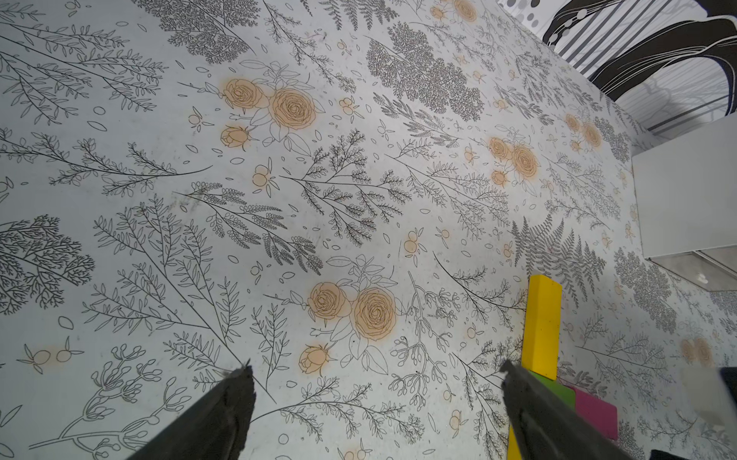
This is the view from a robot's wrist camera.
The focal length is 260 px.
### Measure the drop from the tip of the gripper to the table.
~10.7 cm

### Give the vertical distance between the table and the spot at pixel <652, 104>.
~2.2 cm

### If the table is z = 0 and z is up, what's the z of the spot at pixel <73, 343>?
~0.0 cm

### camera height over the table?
~20.6 cm

